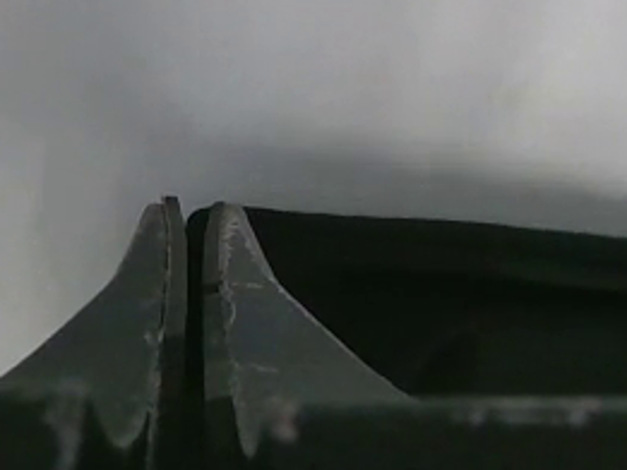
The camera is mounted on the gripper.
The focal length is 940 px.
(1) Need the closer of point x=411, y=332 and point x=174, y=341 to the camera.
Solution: point x=174, y=341
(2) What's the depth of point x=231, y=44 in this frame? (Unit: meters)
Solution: 0.154
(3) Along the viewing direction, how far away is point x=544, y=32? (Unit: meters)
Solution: 0.160
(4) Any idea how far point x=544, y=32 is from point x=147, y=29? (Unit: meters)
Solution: 0.067
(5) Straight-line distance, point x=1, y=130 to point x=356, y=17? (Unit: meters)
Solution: 0.063
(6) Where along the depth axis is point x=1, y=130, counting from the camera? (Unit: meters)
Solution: 0.154
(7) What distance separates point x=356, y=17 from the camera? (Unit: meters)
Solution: 0.155
